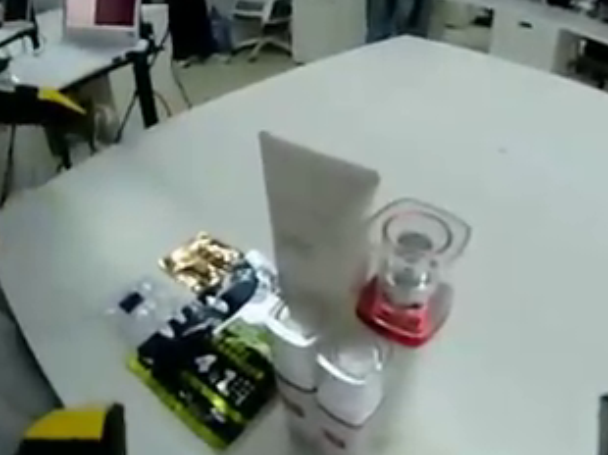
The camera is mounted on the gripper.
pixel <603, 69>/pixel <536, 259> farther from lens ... Pixel <603, 69>.
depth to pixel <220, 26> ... 3146 millimetres.
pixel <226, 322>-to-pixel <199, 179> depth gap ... 179 millimetres.
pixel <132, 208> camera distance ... 459 millimetres.
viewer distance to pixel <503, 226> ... 404 millimetres.
